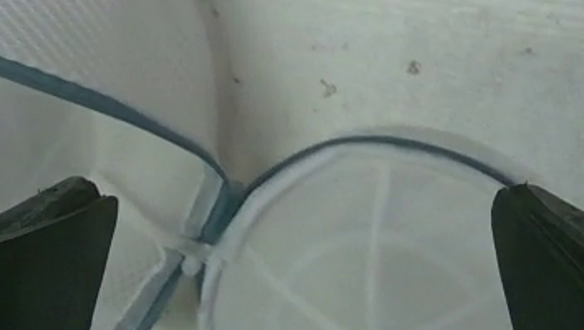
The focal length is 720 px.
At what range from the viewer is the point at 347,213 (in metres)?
0.281

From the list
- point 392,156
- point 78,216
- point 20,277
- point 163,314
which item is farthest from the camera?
point 163,314

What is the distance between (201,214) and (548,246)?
0.660ft

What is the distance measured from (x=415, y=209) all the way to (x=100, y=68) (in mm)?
125

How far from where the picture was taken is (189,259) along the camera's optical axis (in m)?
0.310

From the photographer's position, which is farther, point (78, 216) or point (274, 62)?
point (274, 62)

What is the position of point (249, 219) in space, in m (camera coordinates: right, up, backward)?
(-0.017, -0.022, -0.298)

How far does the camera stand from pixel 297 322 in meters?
0.293

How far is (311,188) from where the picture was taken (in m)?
0.289

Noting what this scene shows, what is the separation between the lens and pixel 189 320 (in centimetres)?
33.3

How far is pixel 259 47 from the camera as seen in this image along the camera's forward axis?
309 millimetres

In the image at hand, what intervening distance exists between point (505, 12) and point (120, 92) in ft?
0.464

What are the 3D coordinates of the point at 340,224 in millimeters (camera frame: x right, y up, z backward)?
(19, -23, -282)

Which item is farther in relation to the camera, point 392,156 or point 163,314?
point 163,314

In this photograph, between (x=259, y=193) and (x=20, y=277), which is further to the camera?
(x=259, y=193)

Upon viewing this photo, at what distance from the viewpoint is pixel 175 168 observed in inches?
11.74

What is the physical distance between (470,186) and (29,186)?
17.7 centimetres

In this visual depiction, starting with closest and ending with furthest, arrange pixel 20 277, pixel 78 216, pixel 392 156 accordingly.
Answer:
pixel 20 277 < pixel 78 216 < pixel 392 156

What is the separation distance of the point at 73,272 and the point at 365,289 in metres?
0.163

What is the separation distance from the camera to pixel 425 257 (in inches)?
10.53

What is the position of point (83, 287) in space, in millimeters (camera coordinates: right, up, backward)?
(-39, -23, -138)

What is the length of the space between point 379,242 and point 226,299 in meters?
0.077

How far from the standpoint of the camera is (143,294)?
0.999 feet
